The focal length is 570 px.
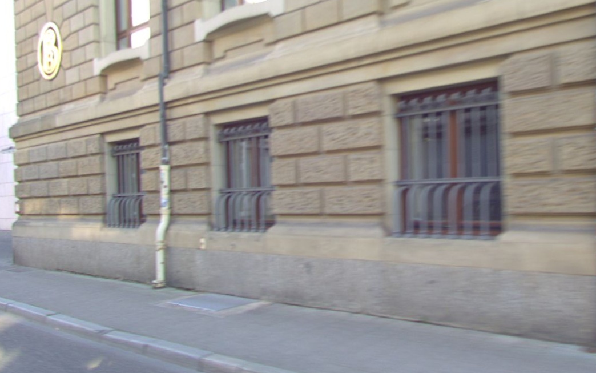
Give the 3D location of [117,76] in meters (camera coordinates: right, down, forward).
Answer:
(-3.41, -2.04, 11.50)

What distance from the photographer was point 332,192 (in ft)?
23.4

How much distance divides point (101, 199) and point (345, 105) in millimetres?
6531

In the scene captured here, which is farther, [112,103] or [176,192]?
[112,103]

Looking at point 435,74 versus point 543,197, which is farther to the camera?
point 435,74

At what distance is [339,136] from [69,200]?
773cm

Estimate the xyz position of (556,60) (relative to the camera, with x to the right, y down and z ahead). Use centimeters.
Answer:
(239, -114, 505)

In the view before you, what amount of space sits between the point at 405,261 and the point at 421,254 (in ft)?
0.88

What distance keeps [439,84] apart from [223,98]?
3.74 m

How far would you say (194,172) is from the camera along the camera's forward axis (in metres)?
9.31

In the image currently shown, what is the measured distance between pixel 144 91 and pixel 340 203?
4815mm

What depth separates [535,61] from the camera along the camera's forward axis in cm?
521

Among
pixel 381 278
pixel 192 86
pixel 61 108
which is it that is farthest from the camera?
pixel 61 108

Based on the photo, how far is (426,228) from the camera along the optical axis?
6495mm

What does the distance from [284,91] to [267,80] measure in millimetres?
396

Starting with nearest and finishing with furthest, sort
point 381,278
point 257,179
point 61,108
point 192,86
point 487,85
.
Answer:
point 487,85 < point 381,278 < point 257,179 < point 192,86 < point 61,108

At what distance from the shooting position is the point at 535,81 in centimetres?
517

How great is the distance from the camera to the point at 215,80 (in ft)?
28.6

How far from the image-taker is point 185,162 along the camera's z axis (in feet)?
31.3

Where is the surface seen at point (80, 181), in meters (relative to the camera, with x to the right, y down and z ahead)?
(-4.40, -0.08, 12.26)

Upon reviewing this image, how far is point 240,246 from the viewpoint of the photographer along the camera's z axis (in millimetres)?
8339

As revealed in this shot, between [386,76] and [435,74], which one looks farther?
[386,76]

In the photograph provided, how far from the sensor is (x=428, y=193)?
623 centimetres
